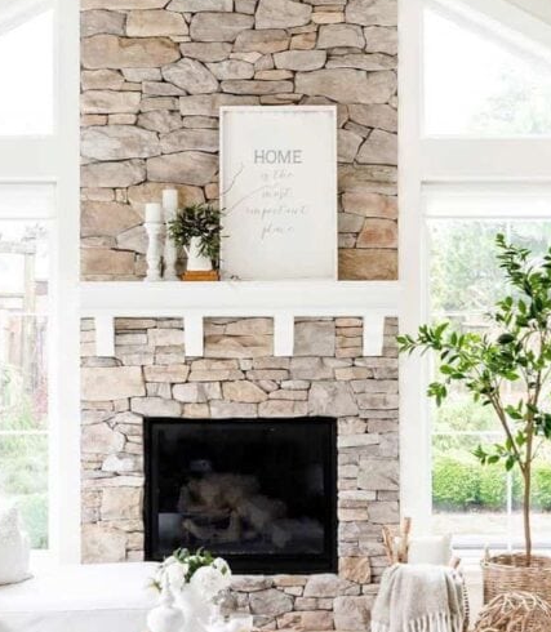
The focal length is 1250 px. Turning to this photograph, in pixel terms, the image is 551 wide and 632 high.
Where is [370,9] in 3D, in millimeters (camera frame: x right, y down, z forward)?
(476, -1523, 6133)

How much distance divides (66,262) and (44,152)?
0.56m

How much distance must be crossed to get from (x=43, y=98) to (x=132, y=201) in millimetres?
725

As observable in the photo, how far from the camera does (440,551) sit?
592 centimetres

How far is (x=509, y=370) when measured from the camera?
541 centimetres

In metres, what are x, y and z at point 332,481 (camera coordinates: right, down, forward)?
(0.28, 0.81, 6.21)

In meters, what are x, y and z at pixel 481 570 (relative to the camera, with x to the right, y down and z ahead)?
(0.92, 1.13, 5.67)

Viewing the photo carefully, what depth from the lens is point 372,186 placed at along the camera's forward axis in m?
6.13

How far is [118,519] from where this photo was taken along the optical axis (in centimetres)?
611

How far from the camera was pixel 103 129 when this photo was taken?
608 centimetres

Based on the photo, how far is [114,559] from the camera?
6.10m

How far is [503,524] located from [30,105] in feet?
10.5

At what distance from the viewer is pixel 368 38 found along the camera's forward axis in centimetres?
613

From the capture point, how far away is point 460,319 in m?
6.35

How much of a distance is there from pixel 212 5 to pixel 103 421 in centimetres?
212

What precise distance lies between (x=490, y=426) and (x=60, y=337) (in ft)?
7.28

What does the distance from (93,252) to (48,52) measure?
1.07m

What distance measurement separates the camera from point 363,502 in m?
6.16
